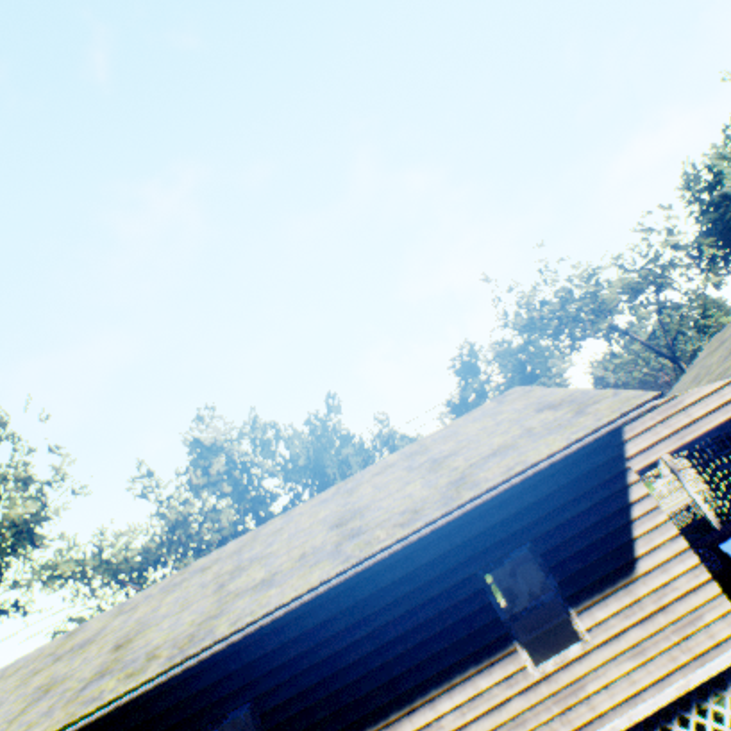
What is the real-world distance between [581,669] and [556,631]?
8.87m

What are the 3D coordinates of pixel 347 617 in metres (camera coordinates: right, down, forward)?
(-0.32, 3.97, 9.72)

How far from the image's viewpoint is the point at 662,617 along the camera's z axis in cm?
929

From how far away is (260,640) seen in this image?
32.0ft

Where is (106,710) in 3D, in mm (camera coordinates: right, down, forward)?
(-3661, 4772, 8523)

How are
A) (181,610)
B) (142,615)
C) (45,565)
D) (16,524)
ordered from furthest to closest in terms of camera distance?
(45,565) → (16,524) → (142,615) → (181,610)

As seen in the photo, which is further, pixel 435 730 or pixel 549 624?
pixel 549 624

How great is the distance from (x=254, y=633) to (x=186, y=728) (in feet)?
5.32

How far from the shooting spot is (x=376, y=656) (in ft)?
31.2

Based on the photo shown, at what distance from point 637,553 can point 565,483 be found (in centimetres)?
140

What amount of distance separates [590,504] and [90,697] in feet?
27.1

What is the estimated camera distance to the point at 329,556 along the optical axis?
9598 mm

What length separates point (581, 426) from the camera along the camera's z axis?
935 cm

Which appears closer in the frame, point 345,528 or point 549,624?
point 345,528

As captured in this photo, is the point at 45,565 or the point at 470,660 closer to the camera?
the point at 470,660

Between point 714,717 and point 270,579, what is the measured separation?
7.56 metres

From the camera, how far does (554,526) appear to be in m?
9.82

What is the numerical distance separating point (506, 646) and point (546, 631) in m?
9.92

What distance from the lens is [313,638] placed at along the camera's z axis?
9673mm

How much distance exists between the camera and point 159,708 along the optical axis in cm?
959

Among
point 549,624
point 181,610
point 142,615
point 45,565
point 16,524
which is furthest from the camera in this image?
point 45,565

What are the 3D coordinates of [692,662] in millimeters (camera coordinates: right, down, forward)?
(4717, 4223, 9084)

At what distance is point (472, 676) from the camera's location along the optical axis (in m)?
9.30
